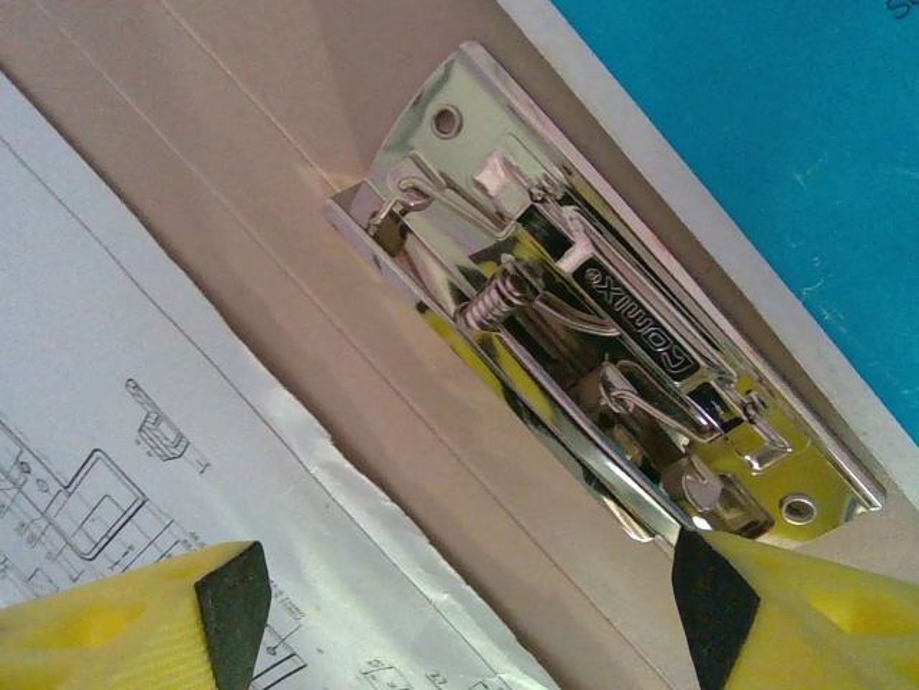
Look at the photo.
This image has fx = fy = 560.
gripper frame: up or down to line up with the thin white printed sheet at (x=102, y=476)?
It's down.
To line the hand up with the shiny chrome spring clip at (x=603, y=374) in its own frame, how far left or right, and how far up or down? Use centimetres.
It's 2.2 cm to the right and 2.8 cm up.
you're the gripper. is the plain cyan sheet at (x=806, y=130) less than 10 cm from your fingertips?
Yes
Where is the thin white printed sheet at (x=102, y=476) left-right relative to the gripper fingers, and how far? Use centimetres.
My estimate is 10.3 cm to the left.
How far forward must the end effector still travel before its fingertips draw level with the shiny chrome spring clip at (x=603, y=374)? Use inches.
Estimated 0.6 in.
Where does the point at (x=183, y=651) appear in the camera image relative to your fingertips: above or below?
The point at (x=183, y=651) appears below the fingertips in the camera image.
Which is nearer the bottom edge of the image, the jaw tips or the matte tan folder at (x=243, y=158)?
The jaw tips are nearer the bottom of the image than the matte tan folder at (x=243, y=158).
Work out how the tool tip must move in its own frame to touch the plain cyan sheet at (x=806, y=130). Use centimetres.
In the end effector's own frame, reaching the plain cyan sheet at (x=806, y=130) takes a move of 4.4 cm to the right, 6.7 cm up and 1.0 cm forward.
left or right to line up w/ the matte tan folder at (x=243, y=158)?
Left for the matte tan folder at (x=243, y=158).
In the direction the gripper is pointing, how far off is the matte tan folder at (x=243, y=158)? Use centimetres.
4.1 cm forward.
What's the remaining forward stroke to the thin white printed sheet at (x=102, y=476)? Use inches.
The thin white printed sheet at (x=102, y=476): 2.2 in.
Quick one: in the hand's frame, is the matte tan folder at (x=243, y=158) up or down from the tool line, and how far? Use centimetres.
In gripper coordinates, the vertical correction needed to align with the matte tan folder at (x=243, y=158) is 6.0 cm up.
